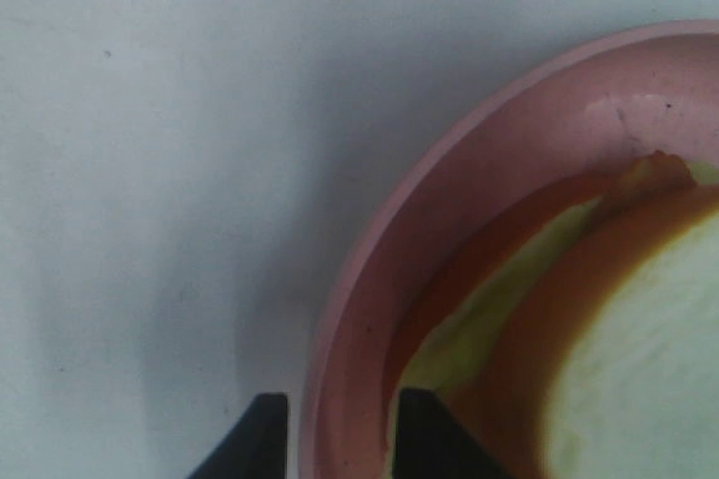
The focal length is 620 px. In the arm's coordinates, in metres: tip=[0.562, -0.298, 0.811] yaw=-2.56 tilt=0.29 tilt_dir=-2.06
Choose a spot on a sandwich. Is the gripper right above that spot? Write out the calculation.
Sandwich: pixel (642, 376)
Where the gripper would land: (311, 386)
Offset right in the picture ~ 0.070 m
Offset up in the picture ~ 0.005 m
Picture right, in the arm's axes = (cos(yaw), sin(yaw)) = (cos(-2.56), sin(-2.56)) = (-0.836, -0.549)
Picture up, in the arm's axes = (-sin(yaw), cos(yaw)) = (0.549, -0.836)
Move = offset right * picture right + offset up * picture up = 0.070 * (-0.836, -0.549) + 0.005 * (0.549, -0.836) = (-0.056, -0.043) m
Target = tip + move = (0.562, -0.298) + (-0.056, -0.043) = (0.506, -0.341) m
Distance to move = sqrt((-0.056)**2 + (-0.043)**2) = 0.071 m
Lined up (within 0.02 m)? 0.071 >= 0.02, so no
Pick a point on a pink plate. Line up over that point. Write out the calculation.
Pink plate: pixel (355, 376)
Where the gripper would land: (311, 386)
Offset right in the picture ~ 0.014 m
Offset up in the picture ~ -0.004 m
Picture right, in the arm's axes = (cos(yaw), sin(yaw)) = (cos(-2.56), sin(-2.56)) = (-0.836, -0.549)
Picture up, in the arm's axes = (-sin(yaw), cos(yaw)) = (0.549, -0.836)
Move = offset right * picture right + offset up * picture up = 0.014 * (-0.836, -0.549) + (-0.004) * (0.549, -0.836) = (-0.014, -0.004) m
Target = tip + move = (0.562, -0.298) + (-0.014, -0.004) = (0.548, -0.302) m
Distance to move = sqrt((-0.014)**2 + (-0.004)**2) = 0.015 m
Lined up already (within 0.02 m)? 0.015 < 0.02, so yes
